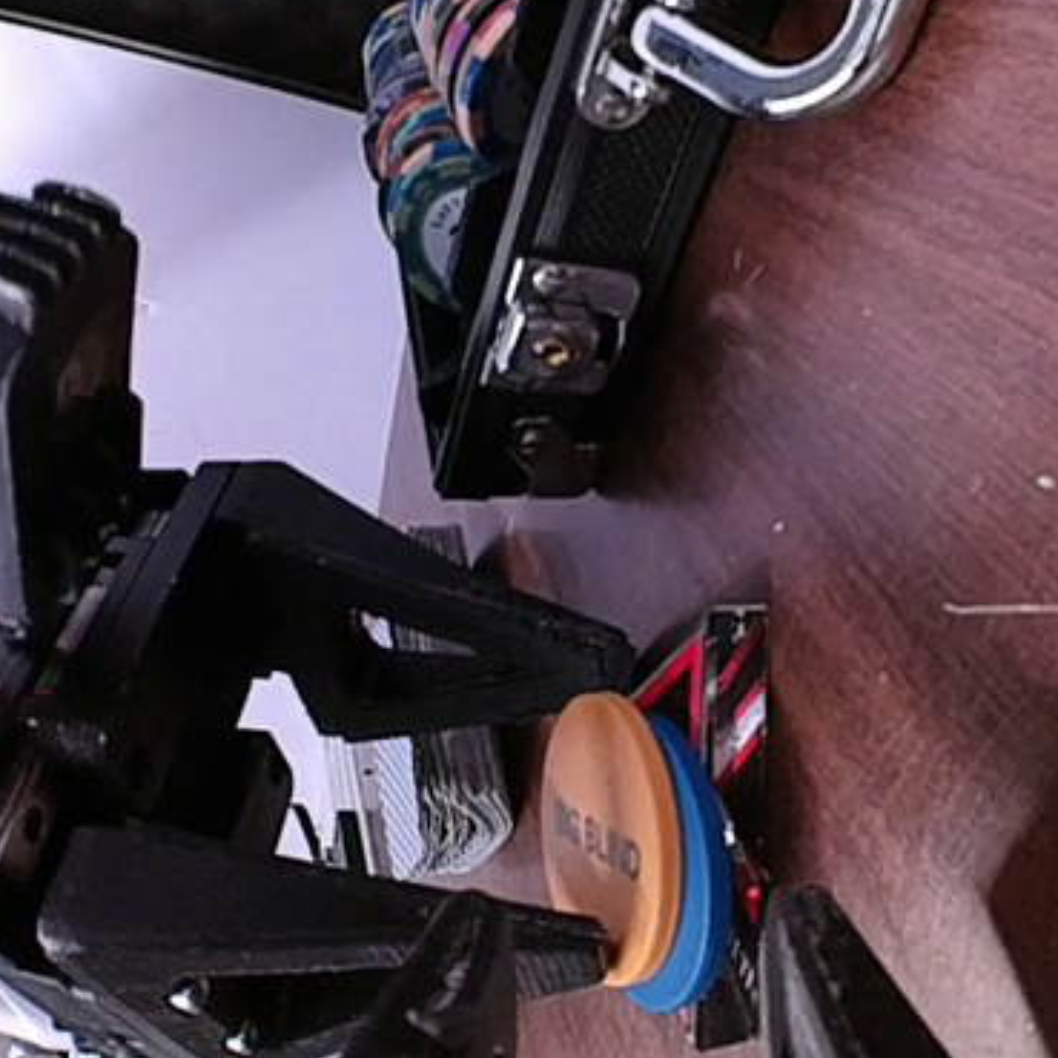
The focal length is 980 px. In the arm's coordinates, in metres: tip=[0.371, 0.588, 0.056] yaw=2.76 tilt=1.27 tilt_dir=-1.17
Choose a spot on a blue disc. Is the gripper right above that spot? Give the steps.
Blue disc: pixel (706, 927)
Spot straight below the gripper: (896, 897)
Offset right in the picture ≈ -0.023 m
Offset up in the picture ≈ -0.005 m
Picture right, in the arm's axes = (cos(yaw), sin(yaw)) = (cos(2.76), sin(2.76)) = (-0.928, 0.372)
Picture up, in the arm's axes = (-sin(yaw), cos(yaw)) = (-0.372, -0.928)
Move = offset right * picture right + offset up * picture up = -0.023 * (-0.928, 0.372) + (-0.005) * (-0.372, -0.928) = (0.023, -0.004) m
New position = tip + move = (0.371, 0.588) + (0.023, -0.004) = (0.394, 0.584) m
Distance to move = sqrt(0.023^2 + (-0.004)^2) = 0.023 m
Lined up (within 0.02 m)? 0.023 >= 0.02, so no
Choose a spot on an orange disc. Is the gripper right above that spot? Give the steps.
Orange disc: pixel (612, 798)
Spot straight below the gripper: (896, 897)
Offset right in the picture ≈ -0.043 m
Offset up in the picture ≈ 0.013 m
Picture right, in the arm's axes = (cos(yaw), sin(yaw)) = (cos(2.76), sin(2.76)) = (-0.928, 0.372)
Picture up, in the arm's axes = (-sin(yaw), cos(yaw)) = (-0.372, -0.928)
Move = offset right * picture right + offset up * picture up = -0.043 * (-0.928, 0.372) + 0.013 * (-0.372, -0.928) = (0.035, -0.028) m
New position = tip + move = (0.371, 0.588) + (0.035, -0.028) = (0.406, 0.560) m
Distance to move = sqrt(0.035^2 + (-0.028)^2) = 0.045 m
Lined up (within 0.02 m)? 0.045 >= 0.02, so no
